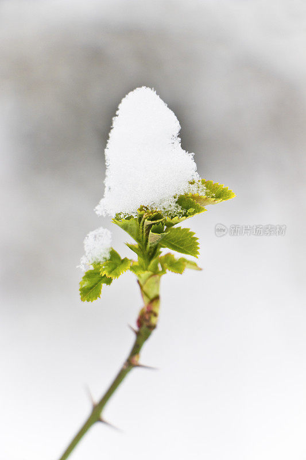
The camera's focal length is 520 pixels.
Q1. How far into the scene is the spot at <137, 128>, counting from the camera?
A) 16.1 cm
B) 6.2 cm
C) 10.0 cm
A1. A) 16.1 cm

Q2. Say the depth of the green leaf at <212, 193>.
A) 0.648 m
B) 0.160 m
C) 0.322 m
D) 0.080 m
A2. B) 0.160 m

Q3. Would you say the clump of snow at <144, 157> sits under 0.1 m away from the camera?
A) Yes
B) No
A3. B) No

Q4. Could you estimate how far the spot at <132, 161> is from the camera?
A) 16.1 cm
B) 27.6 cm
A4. A) 16.1 cm

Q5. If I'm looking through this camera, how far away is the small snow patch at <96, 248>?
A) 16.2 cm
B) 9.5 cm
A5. A) 16.2 cm

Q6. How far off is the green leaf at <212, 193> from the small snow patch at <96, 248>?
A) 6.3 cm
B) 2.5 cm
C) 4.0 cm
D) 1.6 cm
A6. C) 4.0 cm

